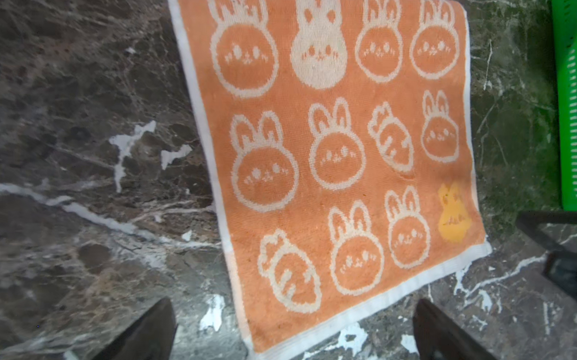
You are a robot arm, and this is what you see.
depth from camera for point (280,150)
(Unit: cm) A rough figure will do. Its depth is about 18 cm.
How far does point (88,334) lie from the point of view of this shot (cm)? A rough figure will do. Somewhere near 15 cm.
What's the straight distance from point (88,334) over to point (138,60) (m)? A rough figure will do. Roughly 0.16 m in a straight line.
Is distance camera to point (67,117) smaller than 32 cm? yes
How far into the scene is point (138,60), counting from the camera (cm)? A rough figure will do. Approximately 15 cm.
